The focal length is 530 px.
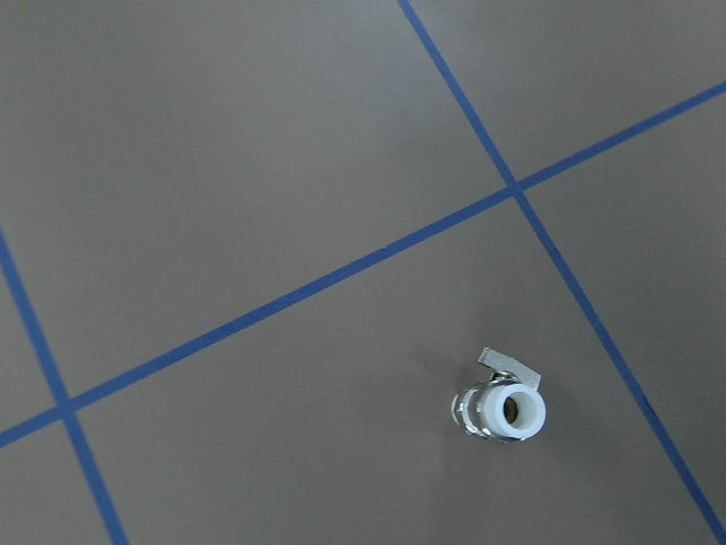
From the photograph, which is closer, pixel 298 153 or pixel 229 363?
pixel 229 363

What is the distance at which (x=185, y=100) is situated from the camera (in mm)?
323

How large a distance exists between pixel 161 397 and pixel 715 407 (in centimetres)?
32.6

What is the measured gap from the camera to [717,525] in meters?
0.311

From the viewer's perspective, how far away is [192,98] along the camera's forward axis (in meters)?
0.323

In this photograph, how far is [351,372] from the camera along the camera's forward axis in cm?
30.1

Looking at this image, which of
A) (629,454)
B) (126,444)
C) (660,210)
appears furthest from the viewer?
(660,210)

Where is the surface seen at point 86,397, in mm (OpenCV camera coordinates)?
(-152, 68, 289)

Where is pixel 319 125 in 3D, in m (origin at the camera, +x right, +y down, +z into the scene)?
(-0.027, -0.092, 0.325)

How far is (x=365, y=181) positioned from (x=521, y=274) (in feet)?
0.362

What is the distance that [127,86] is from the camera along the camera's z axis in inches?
12.65

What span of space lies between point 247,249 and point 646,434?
261 mm

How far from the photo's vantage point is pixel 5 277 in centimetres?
29.8

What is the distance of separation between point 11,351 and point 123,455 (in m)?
0.085

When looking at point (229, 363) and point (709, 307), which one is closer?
point (229, 363)

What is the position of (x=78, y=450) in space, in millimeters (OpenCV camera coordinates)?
(-154, 95, 284)

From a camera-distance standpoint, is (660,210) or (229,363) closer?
(229,363)

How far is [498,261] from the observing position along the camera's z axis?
12.64 inches

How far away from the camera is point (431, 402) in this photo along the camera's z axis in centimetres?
30.2

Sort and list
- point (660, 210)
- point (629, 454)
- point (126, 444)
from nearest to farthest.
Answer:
point (126, 444) < point (629, 454) < point (660, 210)

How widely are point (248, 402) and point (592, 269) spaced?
22.1 centimetres

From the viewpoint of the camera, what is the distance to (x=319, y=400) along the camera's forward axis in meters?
0.297

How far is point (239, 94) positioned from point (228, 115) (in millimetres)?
15
